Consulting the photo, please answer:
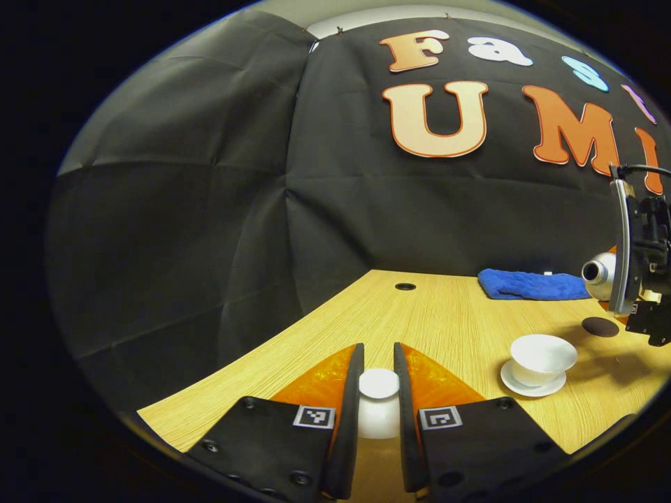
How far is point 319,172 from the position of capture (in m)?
0.70

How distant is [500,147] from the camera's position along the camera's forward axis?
0.44 metres

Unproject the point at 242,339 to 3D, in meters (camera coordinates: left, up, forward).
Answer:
(0.277, -0.279, 0.562)

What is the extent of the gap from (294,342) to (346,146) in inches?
25.94

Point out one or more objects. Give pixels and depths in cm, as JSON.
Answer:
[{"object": "cup", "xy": [541, 353], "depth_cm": 14.1}, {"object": "lid", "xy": [379, 401], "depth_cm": 8.0}, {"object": "blue cloth", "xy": [533, 284], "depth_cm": 39.7}, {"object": "table", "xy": [444, 321], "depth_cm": 36.2}]

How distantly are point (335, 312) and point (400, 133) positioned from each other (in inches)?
23.97

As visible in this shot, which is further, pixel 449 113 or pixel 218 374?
pixel 449 113

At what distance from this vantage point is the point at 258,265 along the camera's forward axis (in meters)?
0.63

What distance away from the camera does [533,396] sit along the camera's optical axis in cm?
11.1

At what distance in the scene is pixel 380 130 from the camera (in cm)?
60.7

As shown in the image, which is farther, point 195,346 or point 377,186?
point 377,186

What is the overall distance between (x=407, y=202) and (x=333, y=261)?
33.3 centimetres

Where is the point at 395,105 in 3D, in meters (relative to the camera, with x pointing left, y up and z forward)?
(-0.167, 0.537, 0.558)

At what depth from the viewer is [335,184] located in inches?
27.44

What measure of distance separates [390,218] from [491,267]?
36.7 cm

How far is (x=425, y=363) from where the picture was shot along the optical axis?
4.13 inches

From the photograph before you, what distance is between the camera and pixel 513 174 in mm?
449
